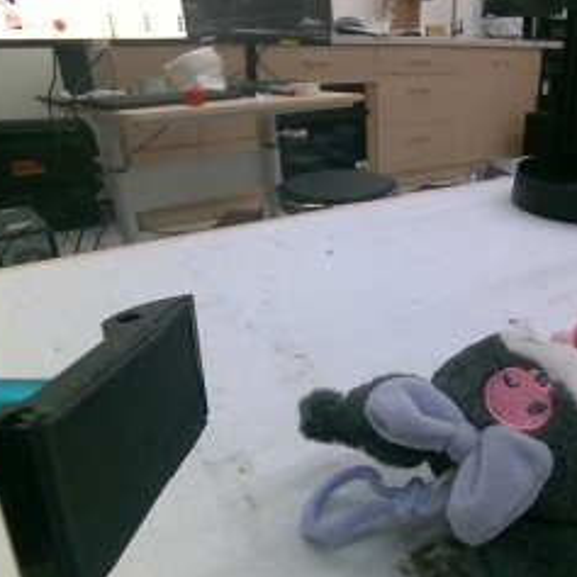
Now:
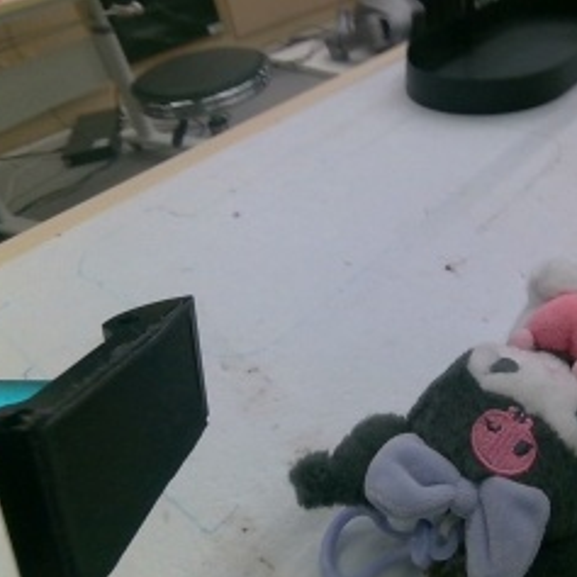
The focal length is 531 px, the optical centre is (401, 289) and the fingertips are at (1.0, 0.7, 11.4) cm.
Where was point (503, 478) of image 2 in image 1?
[508, 427]
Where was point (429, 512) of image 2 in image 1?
[423, 441]
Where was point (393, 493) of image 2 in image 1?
[392, 408]
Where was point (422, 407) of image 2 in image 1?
[444, 367]
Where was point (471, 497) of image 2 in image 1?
[470, 439]
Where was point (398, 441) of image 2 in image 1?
[411, 380]
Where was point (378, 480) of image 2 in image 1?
[381, 395]
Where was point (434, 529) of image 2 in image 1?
[426, 487]
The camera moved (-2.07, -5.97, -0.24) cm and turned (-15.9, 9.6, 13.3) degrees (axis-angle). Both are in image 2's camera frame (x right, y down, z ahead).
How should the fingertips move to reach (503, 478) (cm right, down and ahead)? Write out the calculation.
Same point in image 1: (508, 427)
Lens distortion: small
Without the rotation = (508, 427) rotated by (15.9, -9.6, -13.3) degrees = (427, 260)
Disparity in y = 260 − 478 = -218 px
Pixels from centre = 260 − 289 = -29 px
Depth = (focal length × move down − pixels from centre × move ahead) ÷ disparity = (531 × (-5.97) − (-29) × (-0.24)) ÷ (-218) = (-3170.07 − 6.96) ÷ (-218) = -3177.03 ÷ (-218) = 14.6 cm
Right of the camera = (x − centre x) × depth ÷ focal length = (503 − 401) × 14.6 ÷ 531 = 2.8 cm
Down from the camera = (y − centre y) × depth ÷ focal length = (478 − 289) × 14.6 ÷ 531 = 5.2 cm
From the fingertips = (right, down, depth) − fingertips = (2.8, 5.2, 14.6) − (1.0, 0.7, 11.4) = (1.8, 4.5, 3.2) cm
Between the fingers? no
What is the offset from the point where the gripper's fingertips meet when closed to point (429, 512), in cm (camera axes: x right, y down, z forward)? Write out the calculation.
Same point in image 1: (423, 441)
Lens distortion: small
Without the rotation = (423, 441) rotated by (15.9, -9.6, -13.3) degrees = (351, 292)
Disparity in y = 292 − 512 = -220 px
Pixels from centre = 292 − 289 = 3 px
Depth = (focal length × move down − pixels from centre × move ahead) ÷ disparity = (531 × (-5.97) − 3 × (-0.24)) ÷ (-220) = (-3170.07 − (-0.72)) ÷ (-220) = -3169.35 ÷ (-220) = 14.4 cm
Right of the camera = (x − centre x) × depth ÷ focal length = (429 − 401) × 14.4 ÷ 531 = 0.8 cm
Down from the camera = (y − centre y) × depth ÷ focal length = (512 − 289) × 14.4 ÷ 531 = 6.0 cm
From the fingertips = (right, down, depth) − fingertips = (0.8, 6.0, 14.4) − (1.0, 0.7, 11.4) = (-0.2, 5.3, 3.0) cm
Between the fingers? no
